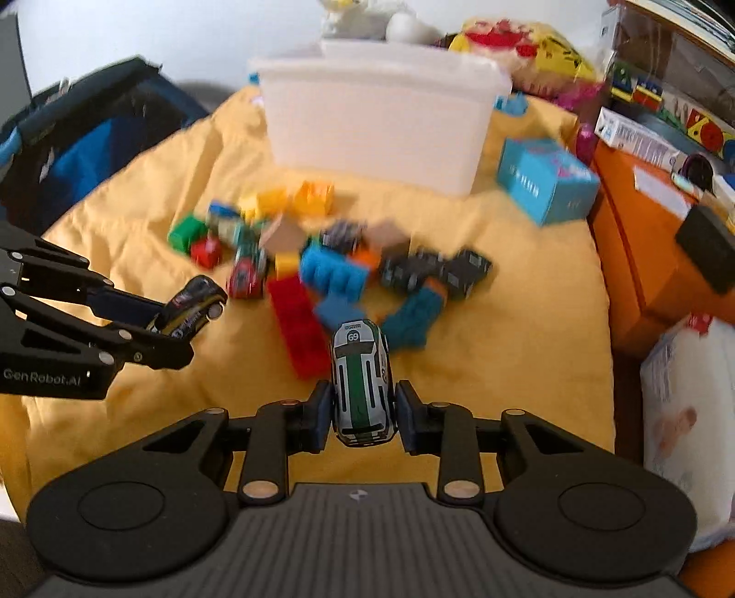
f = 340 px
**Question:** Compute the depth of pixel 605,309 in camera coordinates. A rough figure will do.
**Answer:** 24 cm

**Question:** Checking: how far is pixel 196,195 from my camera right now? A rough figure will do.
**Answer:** 34 cm

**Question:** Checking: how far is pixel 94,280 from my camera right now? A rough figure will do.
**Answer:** 15 cm

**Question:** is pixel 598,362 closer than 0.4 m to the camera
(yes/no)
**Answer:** Yes

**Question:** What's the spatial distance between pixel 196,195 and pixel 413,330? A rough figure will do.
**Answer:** 29 cm

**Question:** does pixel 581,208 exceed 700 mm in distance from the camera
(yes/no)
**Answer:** No

